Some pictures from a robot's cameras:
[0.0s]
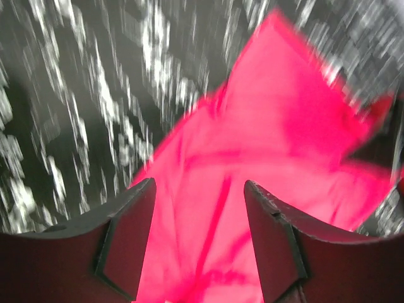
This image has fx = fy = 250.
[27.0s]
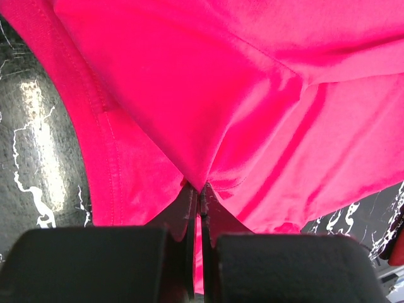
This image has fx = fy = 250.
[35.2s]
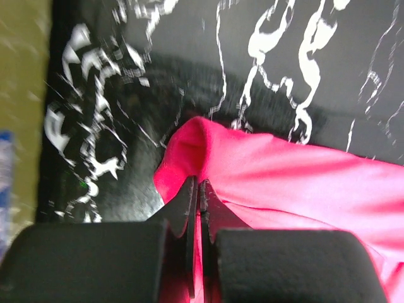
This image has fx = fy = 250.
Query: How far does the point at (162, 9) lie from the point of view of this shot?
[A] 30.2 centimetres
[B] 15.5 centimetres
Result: [B]
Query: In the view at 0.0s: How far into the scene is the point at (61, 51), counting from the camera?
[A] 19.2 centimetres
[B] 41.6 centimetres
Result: [B]
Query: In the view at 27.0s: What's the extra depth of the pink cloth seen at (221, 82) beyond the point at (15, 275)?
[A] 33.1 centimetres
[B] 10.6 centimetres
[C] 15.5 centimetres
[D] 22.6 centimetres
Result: [C]
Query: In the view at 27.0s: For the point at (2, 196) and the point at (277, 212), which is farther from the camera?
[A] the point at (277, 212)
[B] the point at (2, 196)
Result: [A]
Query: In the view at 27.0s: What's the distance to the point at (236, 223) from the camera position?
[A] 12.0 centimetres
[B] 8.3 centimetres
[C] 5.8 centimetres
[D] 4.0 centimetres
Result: [B]
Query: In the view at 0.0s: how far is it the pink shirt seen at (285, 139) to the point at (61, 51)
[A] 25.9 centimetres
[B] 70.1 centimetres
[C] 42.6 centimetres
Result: [C]
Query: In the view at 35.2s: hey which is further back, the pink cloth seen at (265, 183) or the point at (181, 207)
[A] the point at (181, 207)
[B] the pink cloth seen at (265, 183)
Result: [B]
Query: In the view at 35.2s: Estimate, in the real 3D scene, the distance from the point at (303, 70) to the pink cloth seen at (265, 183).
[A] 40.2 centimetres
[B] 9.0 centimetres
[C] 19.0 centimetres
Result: [B]
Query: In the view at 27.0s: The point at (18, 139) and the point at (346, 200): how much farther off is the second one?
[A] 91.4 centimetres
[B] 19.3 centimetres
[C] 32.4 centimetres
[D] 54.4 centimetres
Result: [B]
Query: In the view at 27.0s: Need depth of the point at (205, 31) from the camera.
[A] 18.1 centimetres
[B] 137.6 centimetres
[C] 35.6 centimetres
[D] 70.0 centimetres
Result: [A]
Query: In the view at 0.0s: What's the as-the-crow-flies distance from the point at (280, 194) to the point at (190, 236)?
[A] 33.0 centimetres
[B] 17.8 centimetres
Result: [B]
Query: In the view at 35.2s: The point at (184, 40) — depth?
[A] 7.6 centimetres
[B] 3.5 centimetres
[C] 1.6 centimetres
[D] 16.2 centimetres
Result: [D]
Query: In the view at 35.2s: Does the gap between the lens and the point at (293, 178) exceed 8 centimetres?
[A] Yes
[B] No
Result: [A]
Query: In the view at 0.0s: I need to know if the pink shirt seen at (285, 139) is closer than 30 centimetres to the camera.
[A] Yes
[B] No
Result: [B]
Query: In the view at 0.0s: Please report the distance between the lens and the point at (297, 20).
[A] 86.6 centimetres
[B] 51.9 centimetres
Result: [B]
